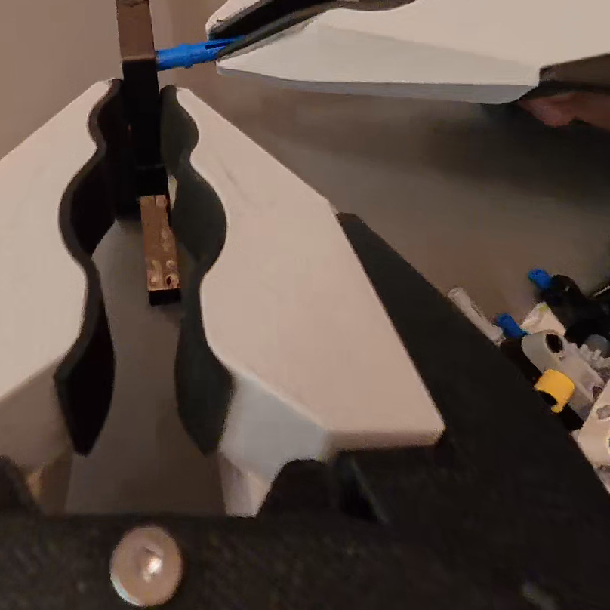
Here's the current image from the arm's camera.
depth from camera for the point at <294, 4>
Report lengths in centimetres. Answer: 12.8cm
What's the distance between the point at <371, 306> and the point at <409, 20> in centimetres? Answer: 6.9cm
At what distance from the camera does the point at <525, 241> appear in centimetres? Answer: 23.5cm
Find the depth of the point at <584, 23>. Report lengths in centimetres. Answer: 12.6cm
